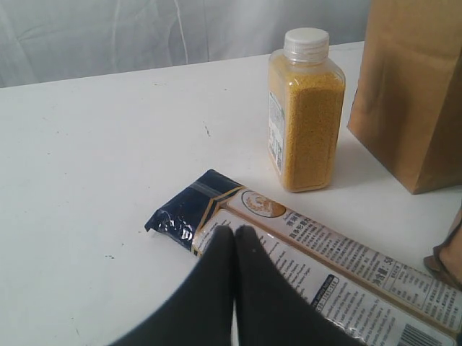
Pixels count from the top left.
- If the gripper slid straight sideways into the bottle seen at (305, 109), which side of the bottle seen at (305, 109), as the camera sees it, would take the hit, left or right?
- left
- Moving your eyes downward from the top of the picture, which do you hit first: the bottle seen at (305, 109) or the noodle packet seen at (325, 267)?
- the bottle
